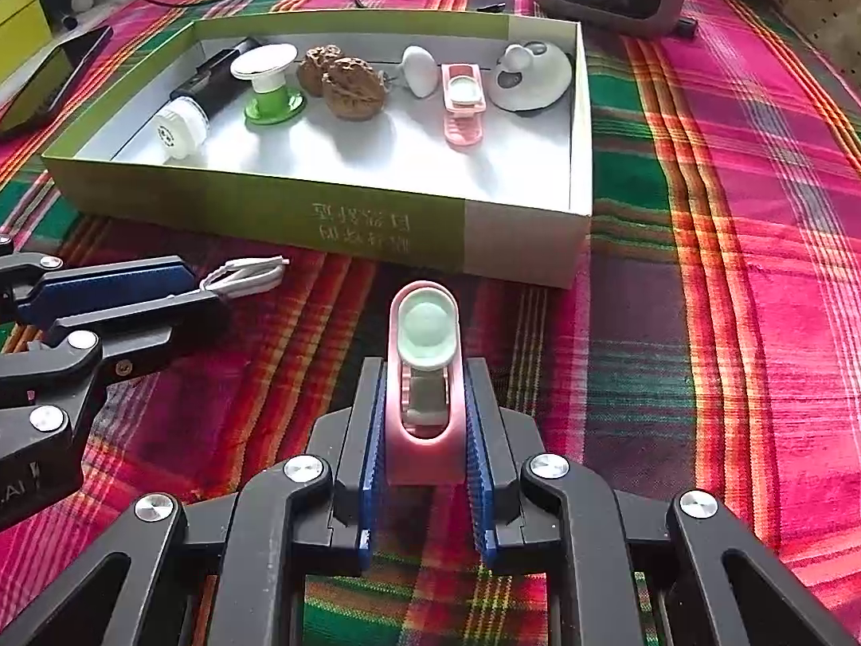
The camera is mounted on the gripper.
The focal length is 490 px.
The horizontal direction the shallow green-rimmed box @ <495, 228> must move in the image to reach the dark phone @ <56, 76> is left.
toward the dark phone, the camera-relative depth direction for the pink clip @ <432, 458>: farther
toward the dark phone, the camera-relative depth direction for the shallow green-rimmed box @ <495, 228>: farther
